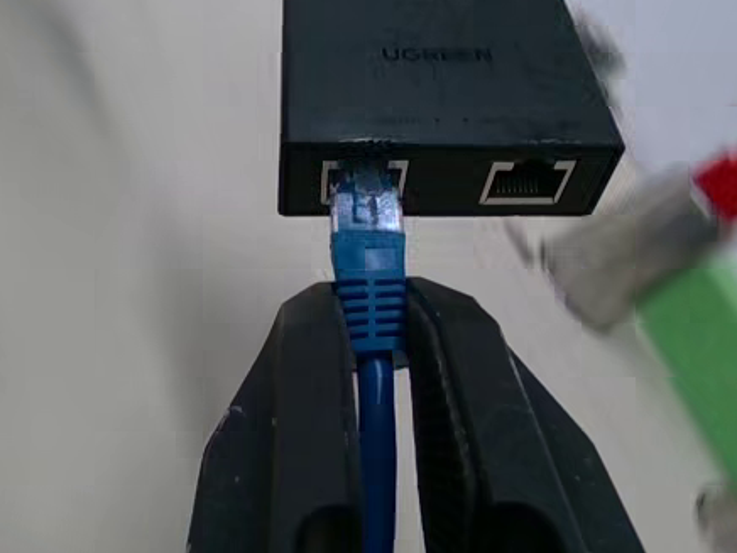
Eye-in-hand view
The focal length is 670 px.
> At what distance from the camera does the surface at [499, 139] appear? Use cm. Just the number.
10.5
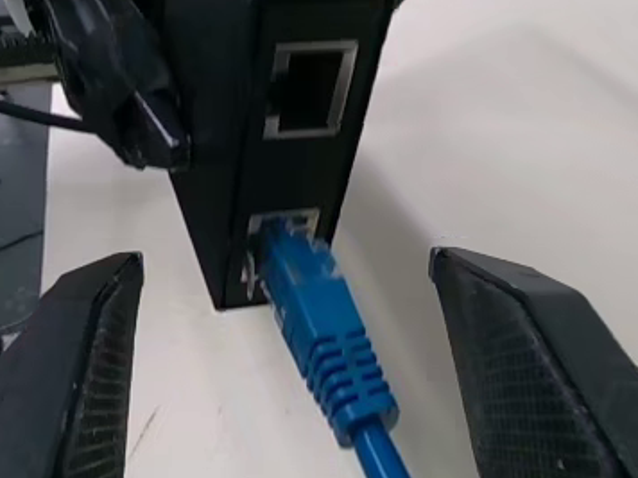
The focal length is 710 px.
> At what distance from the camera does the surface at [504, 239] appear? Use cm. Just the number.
23.8
